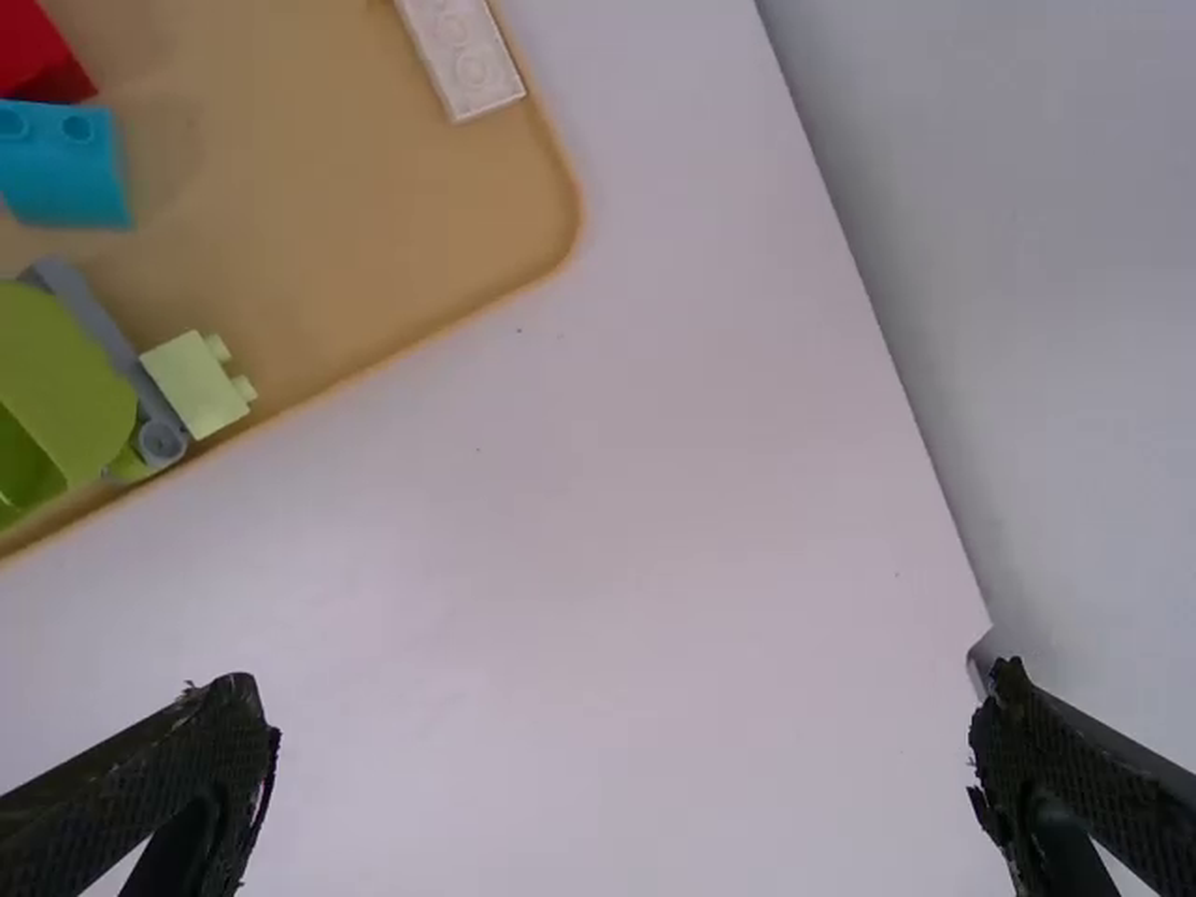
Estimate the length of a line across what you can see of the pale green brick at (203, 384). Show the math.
Real size ≈ 3.2 cm
Endpoints: (173, 339), (230, 424)
Size in the image = sqrt((230 - 173)^2 + (424 - 339)^2) = 102 px
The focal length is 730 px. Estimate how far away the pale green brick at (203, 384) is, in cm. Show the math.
Depth = focal length * real size / size in the image = 730 * 3.2 / 102 = 22.9 cm
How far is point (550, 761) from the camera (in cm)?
34.2
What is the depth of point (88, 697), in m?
0.262
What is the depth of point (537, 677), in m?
0.336
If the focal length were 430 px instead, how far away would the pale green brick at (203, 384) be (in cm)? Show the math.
Depth = focal length * real size / size in the image = 430 * 3.2 / 102 = 13.5 cm
